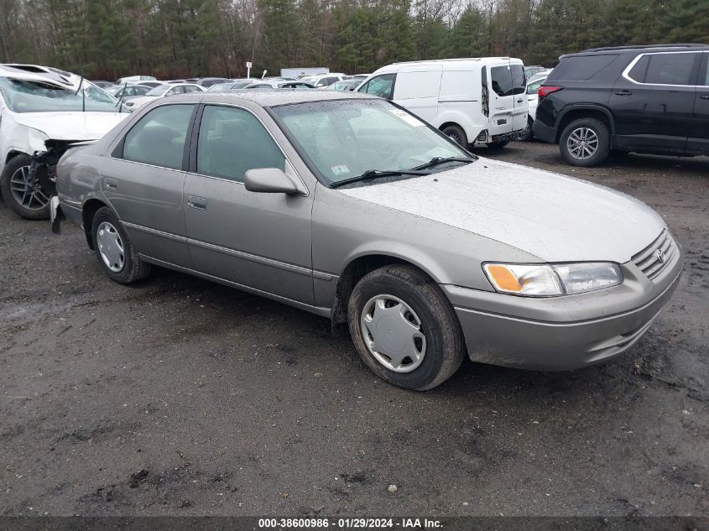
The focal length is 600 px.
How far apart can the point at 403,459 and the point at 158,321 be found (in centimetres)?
239

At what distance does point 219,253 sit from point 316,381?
1.15m

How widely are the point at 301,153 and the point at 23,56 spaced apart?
174 ft

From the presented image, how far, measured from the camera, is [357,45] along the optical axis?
54.0 m

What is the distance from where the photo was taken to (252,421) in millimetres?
3119

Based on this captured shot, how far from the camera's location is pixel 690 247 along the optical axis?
5.66 meters

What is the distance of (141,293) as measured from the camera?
197 inches

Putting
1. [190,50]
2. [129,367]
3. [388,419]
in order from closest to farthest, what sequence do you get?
1. [388,419]
2. [129,367]
3. [190,50]

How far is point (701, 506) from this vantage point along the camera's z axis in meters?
2.40

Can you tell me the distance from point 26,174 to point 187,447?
578 centimetres

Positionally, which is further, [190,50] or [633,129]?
[190,50]

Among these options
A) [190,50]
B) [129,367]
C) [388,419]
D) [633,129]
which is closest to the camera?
[388,419]

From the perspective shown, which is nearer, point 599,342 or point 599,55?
point 599,342

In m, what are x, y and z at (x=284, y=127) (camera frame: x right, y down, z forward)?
(-0.43, -0.86, 3.74)

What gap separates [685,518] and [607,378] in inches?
43.4

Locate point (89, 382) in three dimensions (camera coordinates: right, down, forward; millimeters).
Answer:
(-1581, 696, 3574)

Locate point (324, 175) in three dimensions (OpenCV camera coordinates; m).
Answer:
(-0.18, -0.53, 3.56)

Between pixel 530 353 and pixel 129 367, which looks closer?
pixel 530 353

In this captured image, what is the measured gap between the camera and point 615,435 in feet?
9.45

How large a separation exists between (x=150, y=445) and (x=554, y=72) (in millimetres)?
9427

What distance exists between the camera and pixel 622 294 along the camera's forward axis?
113 inches

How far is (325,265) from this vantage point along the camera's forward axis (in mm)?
3480

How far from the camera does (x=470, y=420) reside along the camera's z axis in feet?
10.0
